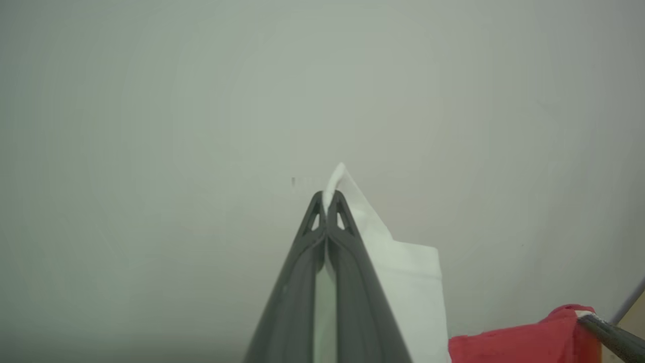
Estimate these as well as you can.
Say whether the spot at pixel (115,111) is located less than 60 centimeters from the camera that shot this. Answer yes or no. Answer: Yes.
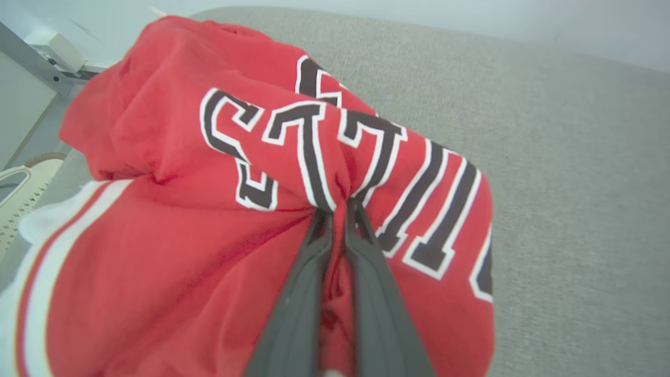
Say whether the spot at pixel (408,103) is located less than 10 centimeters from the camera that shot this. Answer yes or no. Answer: No.
